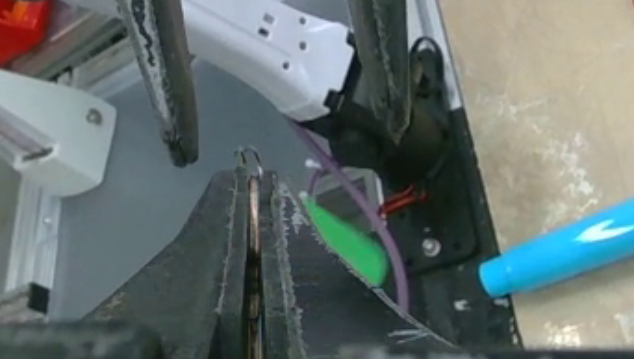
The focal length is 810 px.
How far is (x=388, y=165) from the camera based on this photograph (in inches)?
25.06

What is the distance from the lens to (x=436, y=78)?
69.2 centimetres

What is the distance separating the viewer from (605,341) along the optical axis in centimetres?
54.4

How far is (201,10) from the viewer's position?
0.506 meters

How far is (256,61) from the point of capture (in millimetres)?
529

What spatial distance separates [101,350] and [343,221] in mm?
661

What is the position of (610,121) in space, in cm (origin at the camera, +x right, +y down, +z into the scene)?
(21.2, -4.4, 59.8)

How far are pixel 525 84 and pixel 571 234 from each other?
0.155 m

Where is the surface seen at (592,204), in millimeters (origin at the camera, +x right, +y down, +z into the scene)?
(191, 16, 583)

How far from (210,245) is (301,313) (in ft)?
0.079

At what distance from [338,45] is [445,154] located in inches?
6.15

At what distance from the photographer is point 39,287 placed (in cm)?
88.3

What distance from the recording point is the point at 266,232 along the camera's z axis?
111mm

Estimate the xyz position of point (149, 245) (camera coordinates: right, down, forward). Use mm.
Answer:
(-173, 66, 829)

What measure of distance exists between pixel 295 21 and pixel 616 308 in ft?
0.923

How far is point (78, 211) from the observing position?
922mm

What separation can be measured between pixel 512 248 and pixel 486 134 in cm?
11.9

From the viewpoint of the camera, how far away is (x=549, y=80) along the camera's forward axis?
2.101ft
